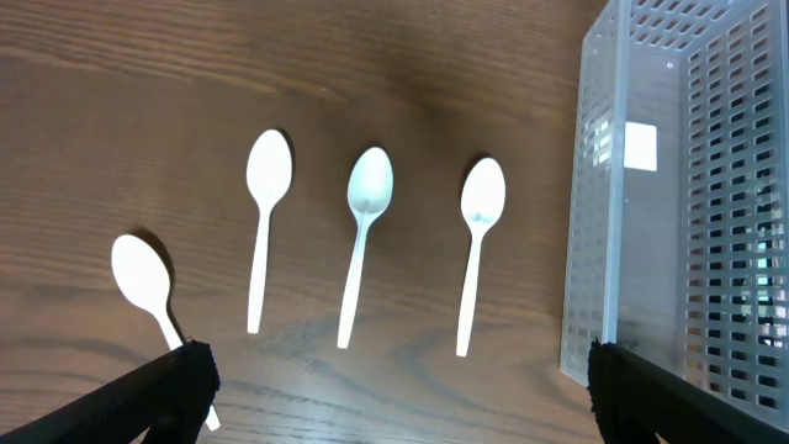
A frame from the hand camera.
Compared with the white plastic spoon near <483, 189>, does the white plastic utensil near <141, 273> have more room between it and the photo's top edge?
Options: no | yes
yes

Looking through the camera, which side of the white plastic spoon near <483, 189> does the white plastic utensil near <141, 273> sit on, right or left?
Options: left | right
left

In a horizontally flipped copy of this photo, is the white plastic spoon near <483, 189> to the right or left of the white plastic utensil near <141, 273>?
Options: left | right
left

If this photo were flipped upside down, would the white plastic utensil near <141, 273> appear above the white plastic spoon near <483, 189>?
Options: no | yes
yes

